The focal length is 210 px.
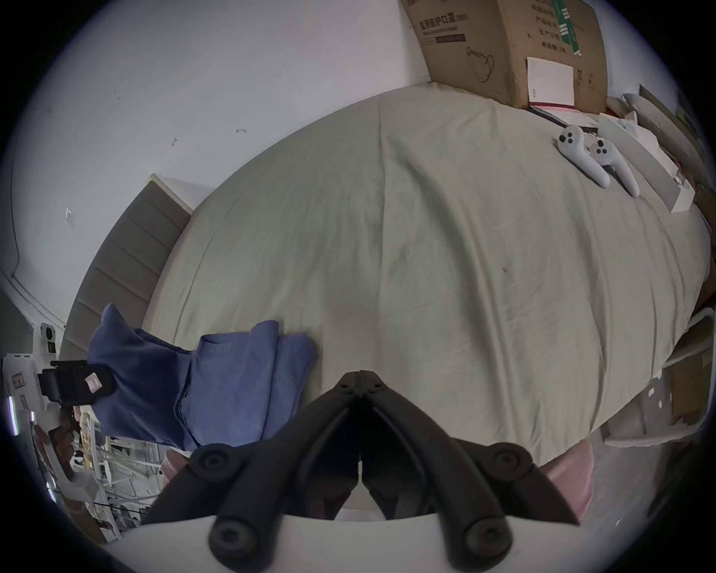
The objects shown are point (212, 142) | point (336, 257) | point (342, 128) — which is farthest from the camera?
point (212, 142)

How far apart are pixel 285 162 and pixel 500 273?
25.30 inches

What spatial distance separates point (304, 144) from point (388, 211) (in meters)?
0.536

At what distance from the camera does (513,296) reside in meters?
0.155

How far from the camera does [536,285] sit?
149 mm

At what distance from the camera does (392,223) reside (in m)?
0.249

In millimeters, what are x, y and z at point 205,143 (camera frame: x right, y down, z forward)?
(-767, -723, 719)

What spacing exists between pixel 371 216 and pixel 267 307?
184mm

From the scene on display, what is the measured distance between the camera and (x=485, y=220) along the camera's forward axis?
20.1cm

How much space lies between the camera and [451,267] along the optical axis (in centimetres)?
19.3

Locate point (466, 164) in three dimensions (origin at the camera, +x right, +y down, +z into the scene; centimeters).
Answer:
(16.2, -18.1, 25.4)

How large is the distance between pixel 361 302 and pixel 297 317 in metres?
0.081

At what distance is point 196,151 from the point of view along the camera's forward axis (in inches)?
28.90

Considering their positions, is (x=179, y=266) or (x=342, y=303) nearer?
(x=342, y=303)

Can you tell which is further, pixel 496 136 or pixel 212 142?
pixel 212 142

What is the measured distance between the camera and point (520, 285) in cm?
15.7

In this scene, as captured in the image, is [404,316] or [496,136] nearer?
[404,316]

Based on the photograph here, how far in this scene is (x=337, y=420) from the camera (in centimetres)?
6.4

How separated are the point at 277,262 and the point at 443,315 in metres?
0.242

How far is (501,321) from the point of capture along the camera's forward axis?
0.494 feet

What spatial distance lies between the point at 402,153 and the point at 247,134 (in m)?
0.900

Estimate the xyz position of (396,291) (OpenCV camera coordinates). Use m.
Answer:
(0.038, 0.005, 0.204)

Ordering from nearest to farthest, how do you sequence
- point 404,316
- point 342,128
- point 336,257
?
point 404,316 < point 336,257 < point 342,128
